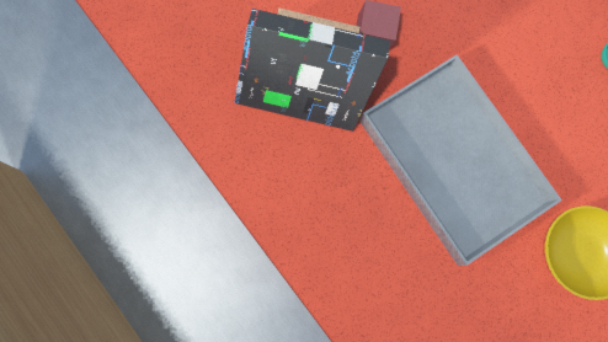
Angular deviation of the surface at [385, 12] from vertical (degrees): 90
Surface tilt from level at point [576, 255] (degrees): 0
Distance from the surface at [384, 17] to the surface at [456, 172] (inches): 8.9
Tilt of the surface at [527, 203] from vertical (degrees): 89
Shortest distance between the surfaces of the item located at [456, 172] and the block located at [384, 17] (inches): 2.2
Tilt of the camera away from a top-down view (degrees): 12
